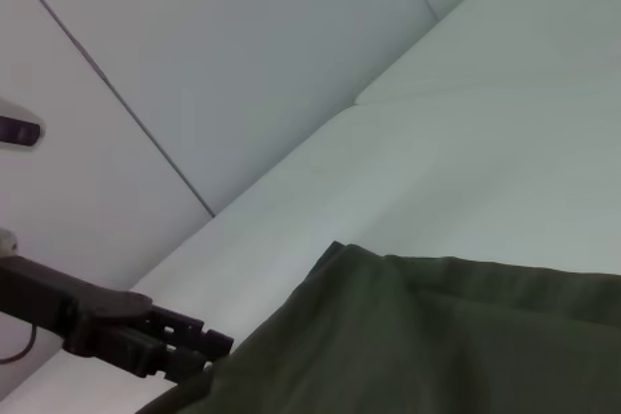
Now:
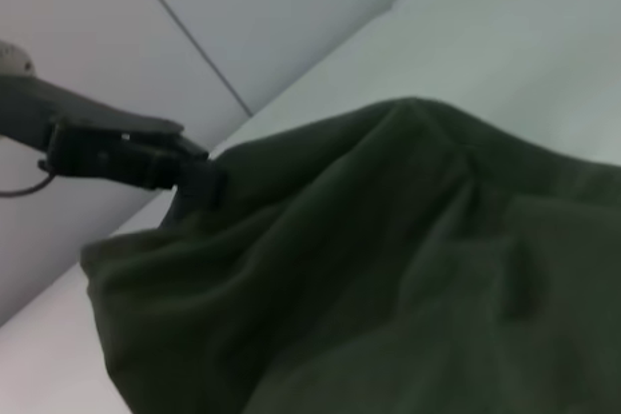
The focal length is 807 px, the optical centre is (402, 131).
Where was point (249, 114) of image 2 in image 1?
[211, 214]
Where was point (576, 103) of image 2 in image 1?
[519, 205]
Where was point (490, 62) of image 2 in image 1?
[442, 162]
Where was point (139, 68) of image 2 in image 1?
[101, 172]
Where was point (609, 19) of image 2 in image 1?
[551, 122]
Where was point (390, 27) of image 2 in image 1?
[349, 126]
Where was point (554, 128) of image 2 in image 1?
[499, 231]
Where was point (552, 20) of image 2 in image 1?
[499, 122]
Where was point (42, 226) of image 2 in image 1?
out of view
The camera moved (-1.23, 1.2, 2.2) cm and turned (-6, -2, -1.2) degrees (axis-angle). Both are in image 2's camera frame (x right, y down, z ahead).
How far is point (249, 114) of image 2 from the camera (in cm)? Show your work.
In image 1: (211, 214)
Lens distortion: small
Without the rotation = (211, 214) rotated by (6, 2, 1.2) degrees = (241, 125)
Disparity in y = 125 - 114 = 11 px
Pixels from centre = 125 - 131 = -6 px
Depth = (focal length * move down - pixels from centre * move ahead) / disparity = (807 * 1.2 - (-6) * 2.2) / 11 = (968.4 - (-13.2)) / 11 = 981.6 / 11 = 89.2 cm
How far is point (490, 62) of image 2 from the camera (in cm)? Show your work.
In image 1: (442, 162)
Lens distortion: small
Without the rotation = (442, 162) rotated by (6, 2, 1.2) degrees = (471, 79)
Disparity in x = 471 - 490 = -19 px
Pixels from centre = 471 - 402 = 69 px
Depth = (focal length * move right - pixels from centre * move ahead) / disparity = (807 * (-1.23) - 69 * 2.2) / (-19) = (-992.61 - 151.8) / (-19) = -1144.41 / (-19) = 60.2 cm
